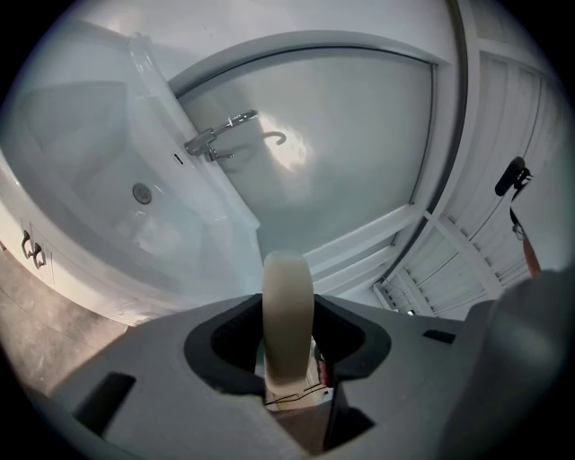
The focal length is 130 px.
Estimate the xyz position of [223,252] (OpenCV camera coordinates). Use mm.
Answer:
(-229, 81, 451)

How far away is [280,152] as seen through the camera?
0.658m

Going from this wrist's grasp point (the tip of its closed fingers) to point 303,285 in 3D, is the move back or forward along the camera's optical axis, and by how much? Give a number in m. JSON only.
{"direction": "back", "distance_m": 0.022}

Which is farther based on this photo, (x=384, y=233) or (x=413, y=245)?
(x=413, y=245)

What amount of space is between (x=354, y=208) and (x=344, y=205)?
155 mm

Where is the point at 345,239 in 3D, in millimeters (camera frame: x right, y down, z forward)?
(648, 115, 1454)

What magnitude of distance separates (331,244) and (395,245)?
5.516 ft

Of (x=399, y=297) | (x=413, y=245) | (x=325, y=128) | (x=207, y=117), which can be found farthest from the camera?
(x=399, y=297)

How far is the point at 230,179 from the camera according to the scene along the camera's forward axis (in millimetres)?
673

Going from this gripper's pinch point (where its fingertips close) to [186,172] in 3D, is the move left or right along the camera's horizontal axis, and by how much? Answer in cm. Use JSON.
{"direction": "left", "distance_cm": 34.3}

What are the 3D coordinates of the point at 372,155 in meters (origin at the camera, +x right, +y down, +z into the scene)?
(0.617, -0.536, 0.825)

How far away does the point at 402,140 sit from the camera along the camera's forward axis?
77.7 centimetres

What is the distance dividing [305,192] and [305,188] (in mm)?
35

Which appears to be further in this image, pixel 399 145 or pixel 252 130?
pixel 399 145

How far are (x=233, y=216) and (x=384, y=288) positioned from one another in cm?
458.2

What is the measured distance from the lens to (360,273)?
213.1 centimetres

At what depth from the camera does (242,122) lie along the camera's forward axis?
276 mm

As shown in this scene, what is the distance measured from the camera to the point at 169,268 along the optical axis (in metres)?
0.302

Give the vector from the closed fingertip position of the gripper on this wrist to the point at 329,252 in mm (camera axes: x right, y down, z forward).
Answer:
(446, 197, 1326)

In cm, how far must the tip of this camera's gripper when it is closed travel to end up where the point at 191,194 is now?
50.5

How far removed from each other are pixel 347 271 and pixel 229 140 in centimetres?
241.5

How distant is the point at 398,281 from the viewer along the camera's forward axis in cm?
263.4

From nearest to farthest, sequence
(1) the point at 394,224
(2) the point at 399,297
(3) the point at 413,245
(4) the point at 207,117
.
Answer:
(4) the point at 207,117, (1) the point at 394,224, (3) the point at 413,245, (2) the point at 399,297

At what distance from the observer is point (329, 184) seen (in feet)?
2.966

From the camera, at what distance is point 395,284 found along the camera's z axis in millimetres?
2784

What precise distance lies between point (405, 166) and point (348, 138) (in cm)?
82.0

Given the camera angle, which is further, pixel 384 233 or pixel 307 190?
pixel 384 233
